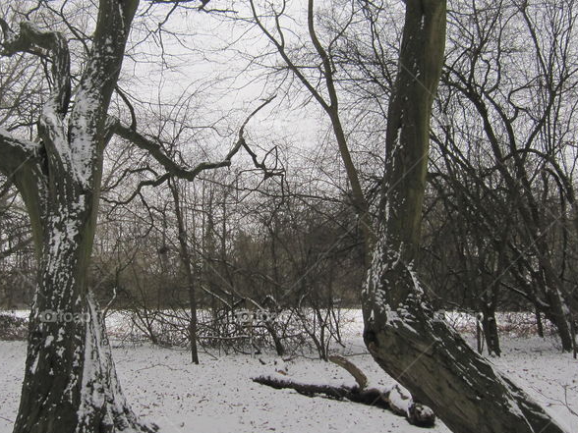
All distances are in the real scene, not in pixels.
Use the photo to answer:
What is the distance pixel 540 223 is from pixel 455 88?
12.0ft

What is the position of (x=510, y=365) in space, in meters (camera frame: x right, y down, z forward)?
(4.48, 3.02, 11.35)

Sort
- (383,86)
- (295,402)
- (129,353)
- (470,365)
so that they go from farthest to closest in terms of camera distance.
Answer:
1. (129,353)
2. (383,86)
3. (295,402)
4. (470,365)

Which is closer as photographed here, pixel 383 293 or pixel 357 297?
pixel 383 293

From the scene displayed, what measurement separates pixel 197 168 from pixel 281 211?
20.5 feet

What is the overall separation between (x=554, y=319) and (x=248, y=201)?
8.31m

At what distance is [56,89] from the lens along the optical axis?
5513mm

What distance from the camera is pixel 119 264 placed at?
14.4 meters

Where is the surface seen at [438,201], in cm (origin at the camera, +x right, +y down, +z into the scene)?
(370, -40, 1339)

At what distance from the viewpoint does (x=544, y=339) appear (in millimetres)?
16601

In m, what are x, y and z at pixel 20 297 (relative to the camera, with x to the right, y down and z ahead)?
(-9.85, 2.99, 18.54)

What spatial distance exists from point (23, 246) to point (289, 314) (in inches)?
303

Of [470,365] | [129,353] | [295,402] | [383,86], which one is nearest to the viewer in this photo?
[470,365]

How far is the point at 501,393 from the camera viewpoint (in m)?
4.43

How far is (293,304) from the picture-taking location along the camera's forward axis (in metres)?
13.4

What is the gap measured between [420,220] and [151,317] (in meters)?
11.9

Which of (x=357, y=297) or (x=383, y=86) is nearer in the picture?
(x=383, y=86)

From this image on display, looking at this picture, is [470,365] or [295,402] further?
[295,402]

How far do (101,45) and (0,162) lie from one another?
5.22 feet

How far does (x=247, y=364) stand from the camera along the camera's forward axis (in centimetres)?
1210

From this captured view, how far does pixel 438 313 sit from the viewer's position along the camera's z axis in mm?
4867

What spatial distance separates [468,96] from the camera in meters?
12.8

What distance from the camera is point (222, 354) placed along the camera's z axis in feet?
45.5
